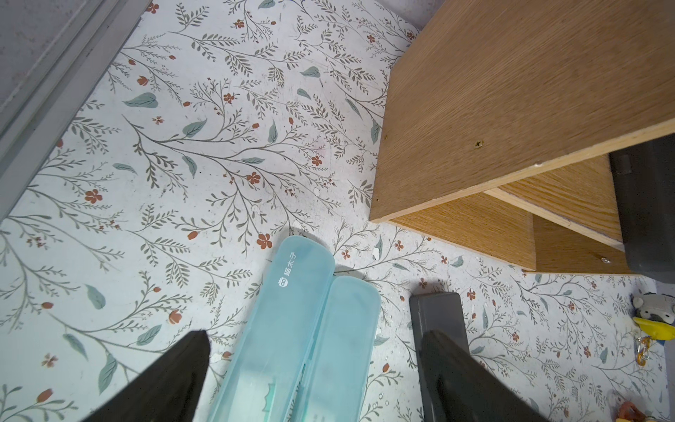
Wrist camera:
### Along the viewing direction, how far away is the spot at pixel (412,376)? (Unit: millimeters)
307 mm

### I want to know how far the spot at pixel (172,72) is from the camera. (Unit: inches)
11.6 in

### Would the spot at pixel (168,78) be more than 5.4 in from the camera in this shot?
yes

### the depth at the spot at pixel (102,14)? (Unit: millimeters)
297 mm

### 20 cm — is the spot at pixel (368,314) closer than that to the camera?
no

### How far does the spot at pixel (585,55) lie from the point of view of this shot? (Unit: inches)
5.5 in

